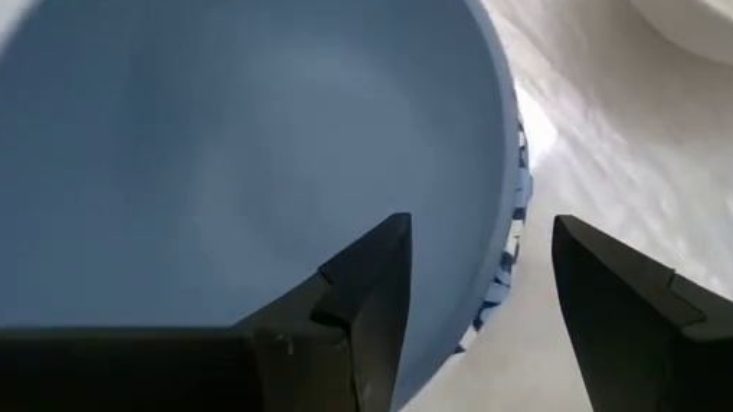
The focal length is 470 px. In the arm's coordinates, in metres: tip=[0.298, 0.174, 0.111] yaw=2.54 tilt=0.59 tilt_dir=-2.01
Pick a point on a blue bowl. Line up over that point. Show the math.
Blue bowl: at (245, 123)
Going straight down, the gripper lands at: (483, 248)
Offset right in the picture ≈ -0.091 m
Offset up in the picture ≈ 0.046 m
Picture right, in the arm's axes = (cos(yaw), sin(yaw)) = (cos(2.54), sin(2.54)) = (-0.824, 0.566)
Picture up, in the arm's axes = (-sin(yaw), cos(yaw)) = (-0.566, -0.824)
Move = offset right * picture right + offset up * picture up = -0.091 * (-0.824, 0.566) + 0.046 * (-0.566, -0.824) = (0.049, -0.089) m
Goal = tip + move = (0.298, 0.174) + (0.049, -0.089) = (0.347, 0.085) m
Distance to move = sqrt(0.049^2 + (-0.089)^2) = 0.102 m
Already lined up (within 0.02 m)? 0.102 >= 0.02, so no
